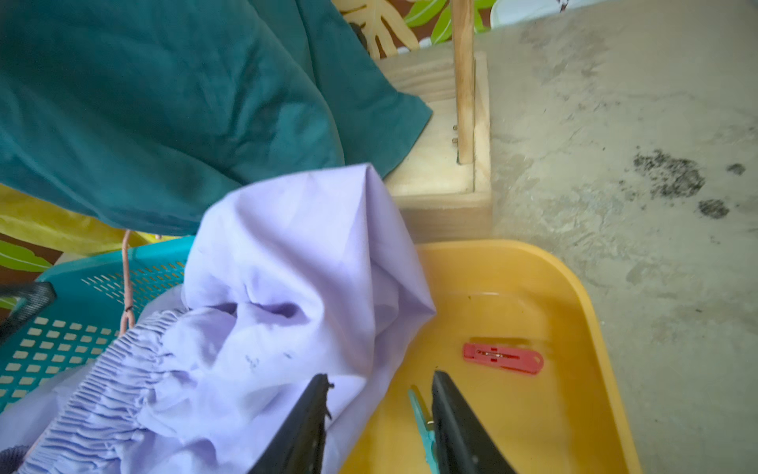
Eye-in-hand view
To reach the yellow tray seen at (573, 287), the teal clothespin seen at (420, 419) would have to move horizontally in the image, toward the right.
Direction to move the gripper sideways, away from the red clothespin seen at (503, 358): left.
